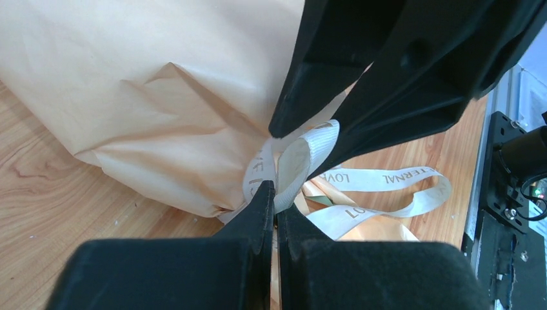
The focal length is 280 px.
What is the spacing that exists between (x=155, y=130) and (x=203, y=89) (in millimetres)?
52

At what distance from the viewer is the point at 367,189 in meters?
0.30

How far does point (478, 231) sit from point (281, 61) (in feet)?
1.06

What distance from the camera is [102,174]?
214mm

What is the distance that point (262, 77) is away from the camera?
0.553 feet

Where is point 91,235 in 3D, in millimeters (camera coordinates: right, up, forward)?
(-133, -55, 195)

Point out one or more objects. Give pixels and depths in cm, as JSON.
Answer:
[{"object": "ribbon", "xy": [387, 177], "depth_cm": 31.4}, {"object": "paper", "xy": [161, 72], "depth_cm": 15.2}]

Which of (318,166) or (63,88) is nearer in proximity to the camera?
(318,166)

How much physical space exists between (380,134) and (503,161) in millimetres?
362

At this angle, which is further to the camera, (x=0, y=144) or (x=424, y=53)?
(x=0, y=144)

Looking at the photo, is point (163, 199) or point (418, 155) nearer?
point (163, 199)

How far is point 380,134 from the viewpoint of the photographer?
135 millimetres

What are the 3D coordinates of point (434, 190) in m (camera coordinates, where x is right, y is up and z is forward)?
(0.186, -0.038, 0.330)

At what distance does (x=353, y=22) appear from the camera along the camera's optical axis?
119 millimetres

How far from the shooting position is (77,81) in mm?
167

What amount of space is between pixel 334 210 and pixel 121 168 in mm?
159

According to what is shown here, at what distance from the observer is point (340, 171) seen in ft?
0.97

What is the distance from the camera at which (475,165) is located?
0.38 m
